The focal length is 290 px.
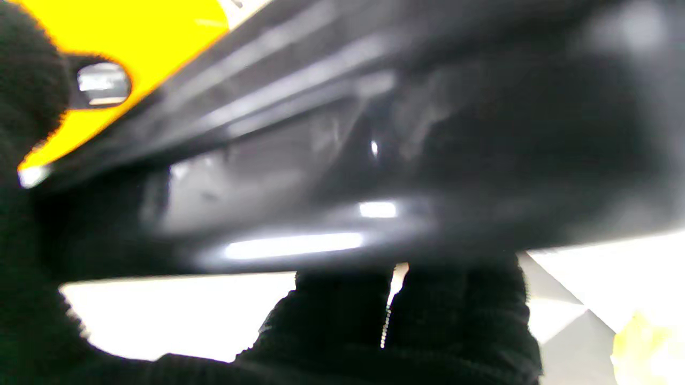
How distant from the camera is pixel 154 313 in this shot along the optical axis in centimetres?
63.0

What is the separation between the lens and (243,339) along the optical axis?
1.846 ft

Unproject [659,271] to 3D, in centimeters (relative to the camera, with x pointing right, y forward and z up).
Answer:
(22.6, 20.2, -5.2)

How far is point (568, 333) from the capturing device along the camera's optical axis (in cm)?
42.0

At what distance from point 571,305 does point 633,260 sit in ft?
0.868

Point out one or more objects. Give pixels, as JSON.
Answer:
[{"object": "smooth orange-yellow plastic box", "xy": [145, 48]}, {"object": "glossy black plastic panel", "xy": [374, 139]}]

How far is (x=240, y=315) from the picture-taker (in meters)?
0.579

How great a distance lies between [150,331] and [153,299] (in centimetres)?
6.5

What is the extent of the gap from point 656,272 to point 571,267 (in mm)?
141

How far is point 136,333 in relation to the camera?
626 mm

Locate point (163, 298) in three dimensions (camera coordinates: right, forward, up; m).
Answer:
(-0.384, 0.634, -0.220)

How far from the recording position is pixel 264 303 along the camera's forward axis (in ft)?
1.874

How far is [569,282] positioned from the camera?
0.396 meters

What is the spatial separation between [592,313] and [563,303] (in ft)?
0.119

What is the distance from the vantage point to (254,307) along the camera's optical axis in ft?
1.884
